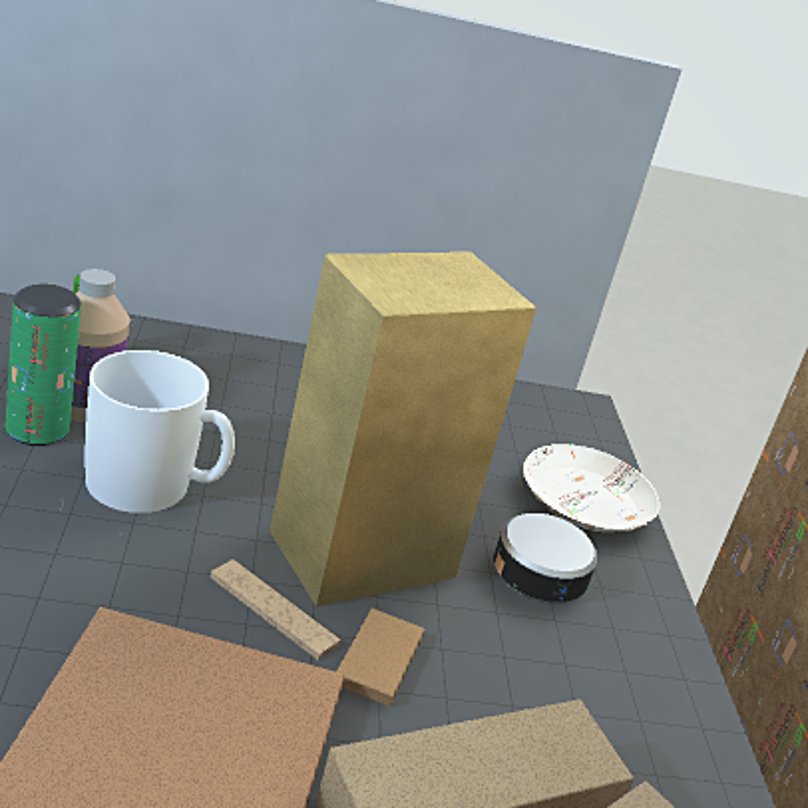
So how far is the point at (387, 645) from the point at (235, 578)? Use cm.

13.1

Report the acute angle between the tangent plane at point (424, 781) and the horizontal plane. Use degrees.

0

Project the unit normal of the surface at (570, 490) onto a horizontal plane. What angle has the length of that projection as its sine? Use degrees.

0

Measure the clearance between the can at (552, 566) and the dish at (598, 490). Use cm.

2.6

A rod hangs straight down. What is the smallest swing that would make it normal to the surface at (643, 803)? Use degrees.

0

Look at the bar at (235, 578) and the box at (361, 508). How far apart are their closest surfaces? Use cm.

1.7

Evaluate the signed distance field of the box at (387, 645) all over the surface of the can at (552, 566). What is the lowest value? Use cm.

10.6

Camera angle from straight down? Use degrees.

60

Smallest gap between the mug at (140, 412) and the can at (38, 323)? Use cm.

3.5

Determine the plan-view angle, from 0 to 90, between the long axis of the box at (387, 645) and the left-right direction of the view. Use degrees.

72

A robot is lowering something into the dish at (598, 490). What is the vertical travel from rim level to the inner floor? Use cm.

1.6

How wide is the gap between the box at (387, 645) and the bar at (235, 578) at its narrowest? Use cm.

1.0

